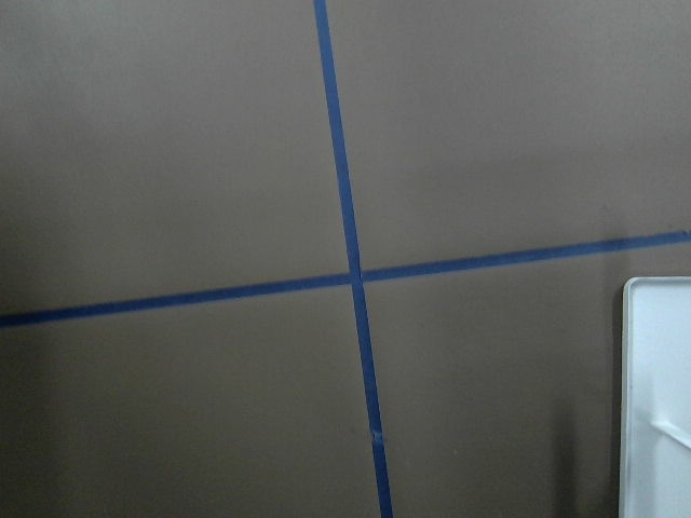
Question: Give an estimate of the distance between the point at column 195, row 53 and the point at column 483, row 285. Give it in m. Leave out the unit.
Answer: 0.302

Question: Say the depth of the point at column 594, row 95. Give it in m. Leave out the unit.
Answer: 0.399

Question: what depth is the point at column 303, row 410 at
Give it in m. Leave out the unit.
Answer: 0.416

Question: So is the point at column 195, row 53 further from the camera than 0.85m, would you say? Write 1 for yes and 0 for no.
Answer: 0

